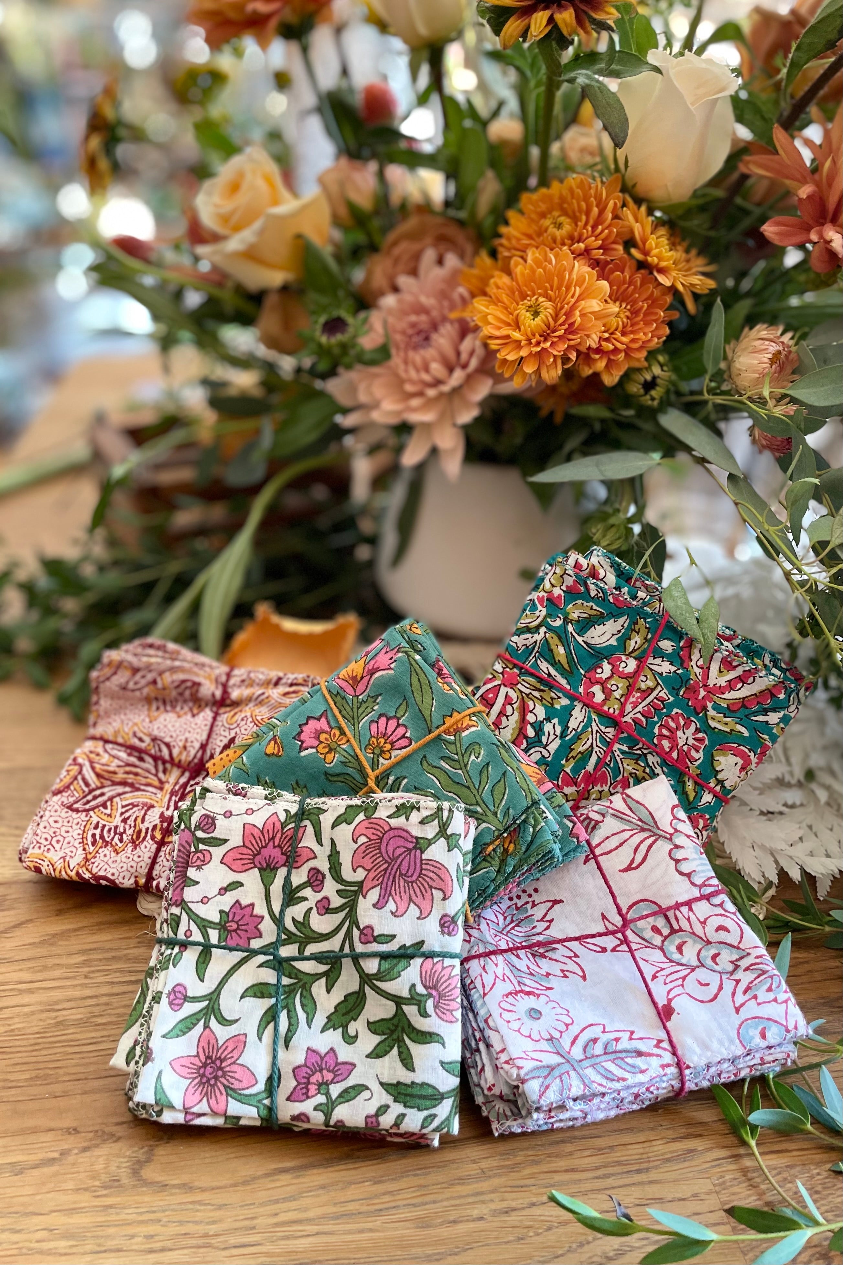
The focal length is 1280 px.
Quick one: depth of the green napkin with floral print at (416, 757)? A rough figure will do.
Roughly 0.49 metres
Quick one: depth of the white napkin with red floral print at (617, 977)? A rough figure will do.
Roughly 0.48 metres
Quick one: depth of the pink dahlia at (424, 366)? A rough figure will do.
Roughly 0.59 metres
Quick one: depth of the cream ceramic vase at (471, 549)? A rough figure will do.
Roughly 0.68 metres
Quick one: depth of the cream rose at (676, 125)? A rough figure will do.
Roughly 0.51 metres
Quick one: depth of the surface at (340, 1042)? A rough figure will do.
Roughly 0.45 metres
